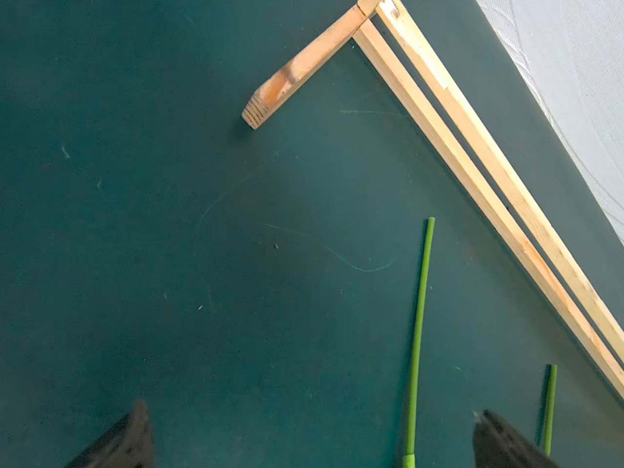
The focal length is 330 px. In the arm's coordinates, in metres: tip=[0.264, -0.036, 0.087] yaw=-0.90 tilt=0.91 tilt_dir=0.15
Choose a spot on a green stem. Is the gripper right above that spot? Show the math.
Green stem: pixel (429, 233)
Where the gripper would land: (228, 396)
Error right in the picture ≈ 0.153 m
Error up in the picture ≈ 0.102 m
Picture right, in the arm's axes = (cos(yaw), sin(yaw)) = (cos(-0.90), sin(-0.90)) = (0.622, -0.783)
Picture up, in the arm's axes = (-sin(yaw), cos(yaw)) = (0.783, 0.622)
Move = error right * picture right + error up * picture up = 0.153 * (0.622, -0.783) + 0.102 * (0.783, 0.622) = (0.175, -0.056) m
Target = tip + move = (0.264, -0.036) + (0.175, -0.056) = (0.439, -0.092) m
Distance to move = sqrt(0.175^2 + (-0.056)^2) = 0.184 m
Lined up (within 0.02 m)? 0.184 >= 0.02, so no
